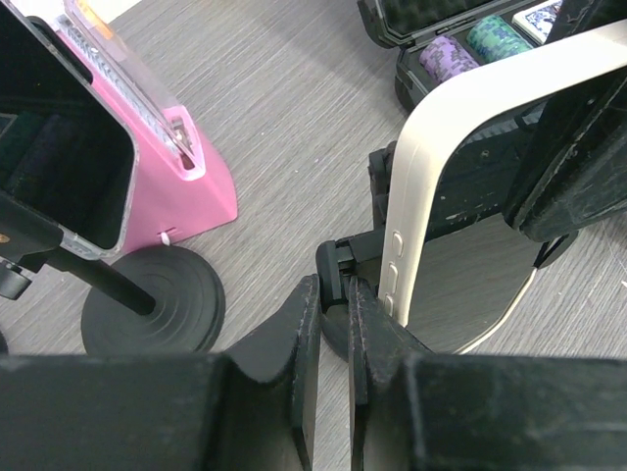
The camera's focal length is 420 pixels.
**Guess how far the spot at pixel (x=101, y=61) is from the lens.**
255 mm

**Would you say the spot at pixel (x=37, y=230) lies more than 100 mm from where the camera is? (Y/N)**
Y

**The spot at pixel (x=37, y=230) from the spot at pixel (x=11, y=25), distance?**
80 mm

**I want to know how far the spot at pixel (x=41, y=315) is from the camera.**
363 mm

